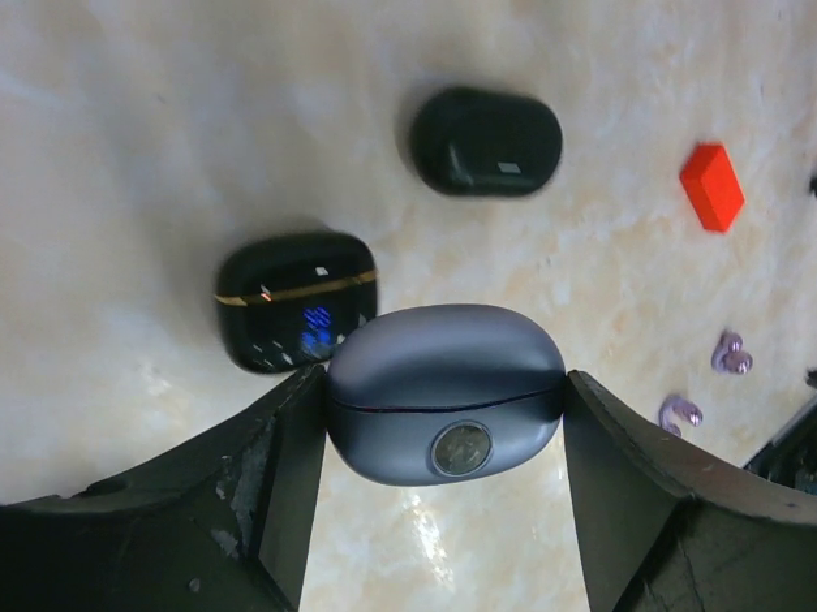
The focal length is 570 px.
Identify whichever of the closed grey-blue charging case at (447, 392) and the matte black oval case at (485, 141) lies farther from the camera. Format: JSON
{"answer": "matte black oval case"}
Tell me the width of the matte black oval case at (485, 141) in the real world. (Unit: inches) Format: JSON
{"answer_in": 1.4}
